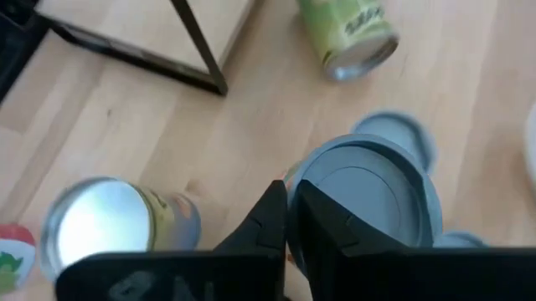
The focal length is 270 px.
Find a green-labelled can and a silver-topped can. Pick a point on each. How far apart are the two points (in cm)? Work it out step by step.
Green-labelled can: pixel (354, 37), depth ≈ 22.1 cm
Silver-topped can: pixel (110, 216), depth ≈ 16.0 cm
Gap in the image plane ≈ 21.2 cm
Depth gap = 22.1 − 16.0 = 6.1 cm
Distance = √(gap in the image plane² + depth gap²) = √(21.2² + 6.1²) = 22.1 cm
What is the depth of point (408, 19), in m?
0.292
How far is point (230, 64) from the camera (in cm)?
28.9
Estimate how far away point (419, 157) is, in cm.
20.3
